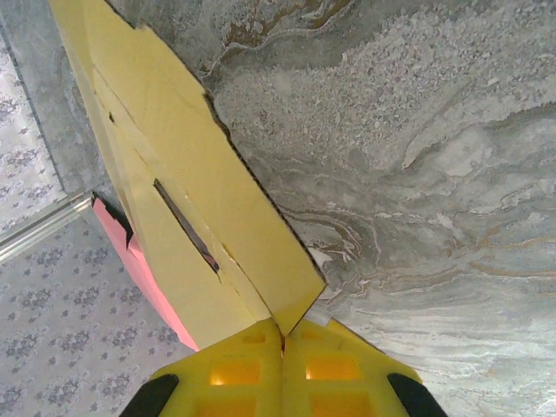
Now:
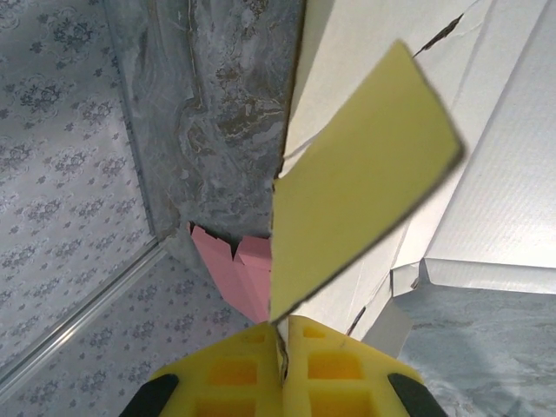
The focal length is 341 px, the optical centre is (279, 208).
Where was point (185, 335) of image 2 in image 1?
[85, 310]
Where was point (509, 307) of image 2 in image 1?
hidden
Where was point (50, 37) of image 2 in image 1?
out of view
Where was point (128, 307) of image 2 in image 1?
[23, 270]
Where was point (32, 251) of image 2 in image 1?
out of view
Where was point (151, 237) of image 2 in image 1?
[64, 195]
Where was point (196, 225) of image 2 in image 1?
[98, 197]
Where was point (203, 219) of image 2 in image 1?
[105, 192]
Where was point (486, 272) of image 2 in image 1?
hidden
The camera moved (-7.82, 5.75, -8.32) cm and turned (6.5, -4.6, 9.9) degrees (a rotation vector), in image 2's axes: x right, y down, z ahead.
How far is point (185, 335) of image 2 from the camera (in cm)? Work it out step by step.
Match in image 1: (85, 310)
Lens distortion: small
With the camera's turn undone = (85, 310) rotated by (-6.5, 4.6, -9.9) degrees = (135, 379)
Shift in x = 135 − 185 = -50 px
Pixels from centre = 135 − 279 = -144 px
Depth = (focal length × move right − pixels from centre × move ahead) / shift = (341 × (-7.82) − (-144) × (-8.32)) / (-50) = (-2666.62 − 1198.08) / (-50) = -3864.7 / (-50) = 77.3 cm
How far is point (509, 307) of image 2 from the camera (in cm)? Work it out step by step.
Match in image 1: hidden, so can't triangulate
Depth by eye ≈ 33.6 cm
